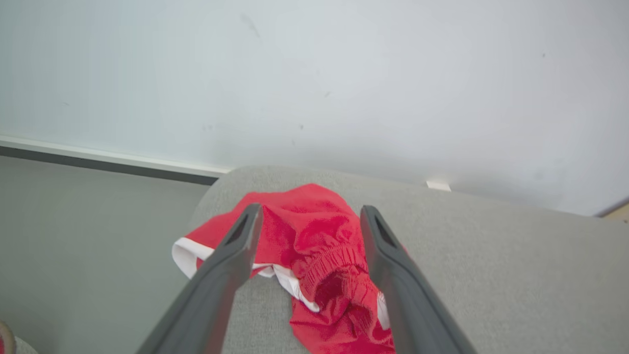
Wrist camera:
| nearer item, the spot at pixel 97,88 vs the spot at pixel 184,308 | the spot at pixel 184,308 |
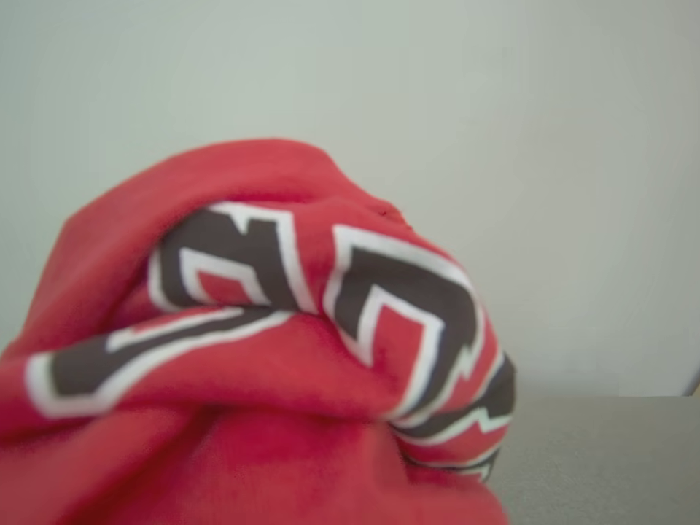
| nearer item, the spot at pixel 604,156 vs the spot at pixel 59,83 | the spot at pixel 59,83 |
